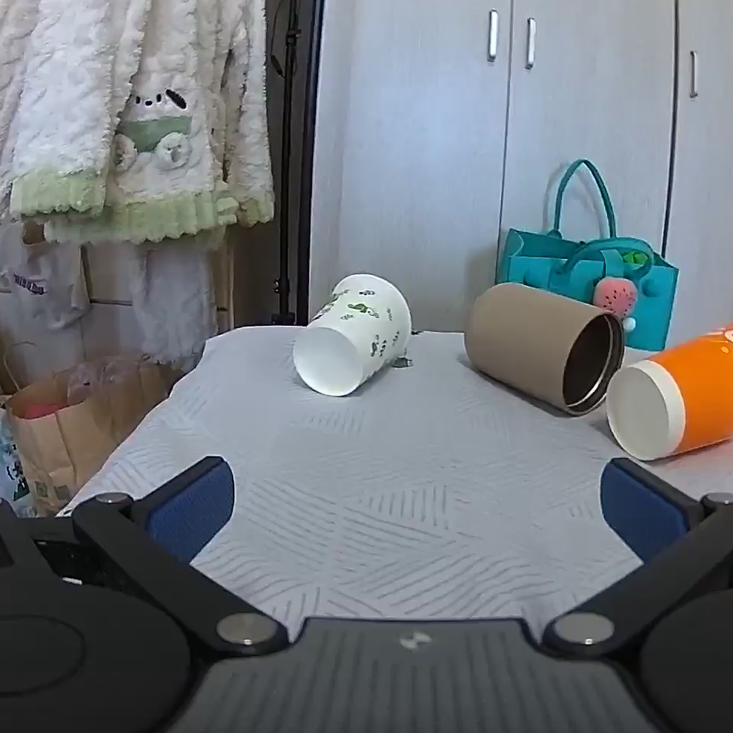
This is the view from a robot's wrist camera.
1. If motion from the white paper cup near (x=359, y=334)'s position to the brown tumbler near (x=555, y=348)'s position continued one more equal step, would it end up to the left or right of the brown tumbler near (x=555, y=348)?
Right
2. Asked to hand over the left-hand one of the two as seen in the picture, which would you give, the brown tumbler near (x=555, y=348) or the white paper cup near (x=359, y=334)?
The white paper cup
